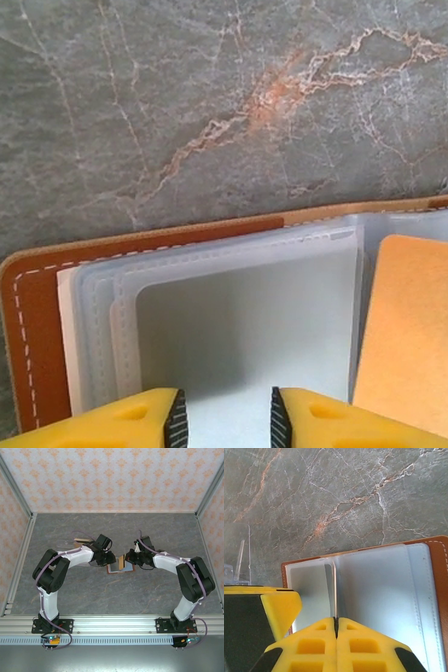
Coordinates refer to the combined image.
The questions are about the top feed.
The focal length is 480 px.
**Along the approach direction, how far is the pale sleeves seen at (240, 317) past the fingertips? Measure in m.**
0.015

